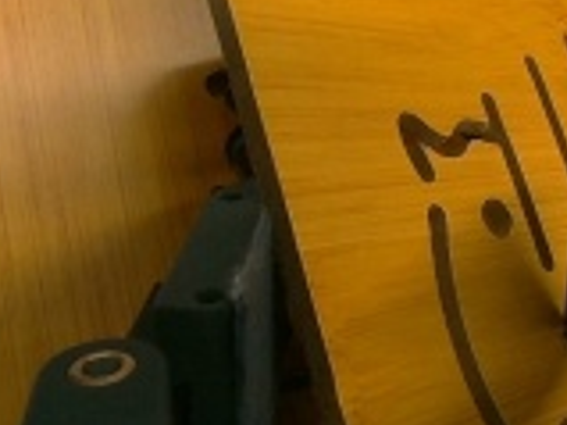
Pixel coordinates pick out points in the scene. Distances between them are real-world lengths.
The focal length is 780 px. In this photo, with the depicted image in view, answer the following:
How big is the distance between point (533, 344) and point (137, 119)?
0.070 meters

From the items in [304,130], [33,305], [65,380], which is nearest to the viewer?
[65,380]

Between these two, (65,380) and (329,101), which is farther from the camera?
(329,101)

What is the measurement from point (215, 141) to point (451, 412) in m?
0.063

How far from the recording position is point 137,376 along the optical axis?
0.217 feet

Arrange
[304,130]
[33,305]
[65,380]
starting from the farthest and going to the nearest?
[33,305]
[304,130]
[65,380]

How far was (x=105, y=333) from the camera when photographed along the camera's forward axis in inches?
4.16

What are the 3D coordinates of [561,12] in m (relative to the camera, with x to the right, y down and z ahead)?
(0.051, -0.036, 0.135)

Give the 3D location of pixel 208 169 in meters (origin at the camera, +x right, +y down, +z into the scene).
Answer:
(-0.012, -0.007, 0.126)

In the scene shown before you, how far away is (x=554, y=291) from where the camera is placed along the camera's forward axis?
98 mm

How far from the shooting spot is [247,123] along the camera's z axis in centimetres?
8.8

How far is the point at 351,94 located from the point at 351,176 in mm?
11

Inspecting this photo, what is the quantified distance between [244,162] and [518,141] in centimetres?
4.4

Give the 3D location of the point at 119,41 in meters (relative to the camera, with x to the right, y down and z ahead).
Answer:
(-0.027, -0.028, 0.130)

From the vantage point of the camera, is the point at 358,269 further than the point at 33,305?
No

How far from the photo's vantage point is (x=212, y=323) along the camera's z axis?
0.228ft

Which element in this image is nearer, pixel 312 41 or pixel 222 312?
pixel 222 312

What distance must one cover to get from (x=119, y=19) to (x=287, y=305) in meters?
0.063

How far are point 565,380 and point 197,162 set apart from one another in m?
0.065

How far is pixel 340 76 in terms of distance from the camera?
0.093 metres

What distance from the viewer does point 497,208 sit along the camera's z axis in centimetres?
9.8

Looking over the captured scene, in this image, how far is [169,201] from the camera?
12.1 centimetres

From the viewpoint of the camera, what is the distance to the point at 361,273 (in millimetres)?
85
